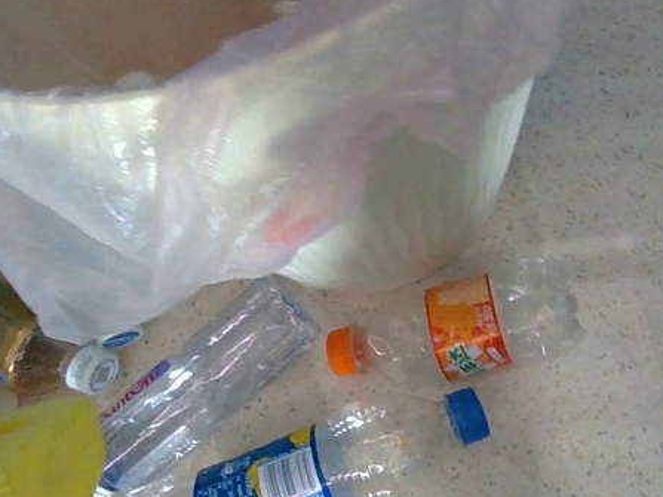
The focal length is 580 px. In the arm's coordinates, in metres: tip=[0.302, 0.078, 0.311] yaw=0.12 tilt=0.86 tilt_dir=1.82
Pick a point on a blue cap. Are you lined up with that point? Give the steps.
Blue cap: at (466, 411)
Spot straight below the gripper: (456, 443)
Error right in the image ≈ 0.009 m
Error up in the image ≈ 0.017 m
Image right, in the arm's axes = (cos(yaw), sin(yaw)) = (cos(0.12), sin(0.12)) = (0.993, 0.120)
Image up, in the arm's axes = (-sin(yaw), cos(yaw)) = (-0.120, 0.993)
Move = error right × image right + error up × image up = 0.009 × (0.993, 0.120) + 0.017 × (-0.120, 0.993) = (0.007, 0.018) m
Target = tip + move = (0.302, 0.078) + (0.007, 0.018) = (0.309, 0.096) m
Distance to move = √(0.007² + 0.018²) = 0.019 m
Lined up (within 0.02 m)? 0.019 < 0.02, so yes
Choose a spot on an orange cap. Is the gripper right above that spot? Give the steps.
Orange cap: at (340, 346)
Spot straight below the gripper: (456, 443)
Error right in the image ≈ -0.067 m
Error up in the image ≈ 0.058 m
Image right, in the arm's axes = (cos(yaw), sin(yaw)) = (cos(0.12), sin(0.12)) = (0.993, 0.120)
Image up, in the arm's axes = (-sin(yaw), cos(yaw)) = (-0.120, 0.993)
Move = error right × image right + error up × image up = -0.067 × (0.993, 0.120) + 0.058 × (-0.120, 0.993) = (-0.073, 0.050) m
Target = tip + move = (0.302, 0.078) + (-0.073, 0.050) = (0.229, 0.128) m
Distance to move = √((-0.073)² + 0.050²) = 0.088 m
Lined up (within 0.02 m)? 0.088 ≥ 0.02, so no
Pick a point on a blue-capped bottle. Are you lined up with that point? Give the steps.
Blue-capped bottle: at (337, 471)
Spot straight below the gripper: (456, 443)
Error right in the image ≈ -0.065 m
Error up in the image ≈ -0.014 m
Image right, in the arm's axes = (cos(yaw), sin(yaw)) = (cos(0.12), sin(0.12)) = (0.993, 0.120)
Image up, in the arm's axes = (-sin(yaw), cos(yaw)) = (-0.120, 0.993)
Move = error right × image right + error up × image up = -0.065 × (0.993, 0.120) + (-0.014) × (-0.120, 0.993) = (-0.063, -0.022) m
Target = tip + move = (0.302, 0.078) + (-0.063, -0.022) = (0.239, 0.056) m
Distance to move = √((-0.063)² + (-0.022)²) = 0.067 m
Lined up (within 0.02 m)? 0.067 ≥ 0.02, so no
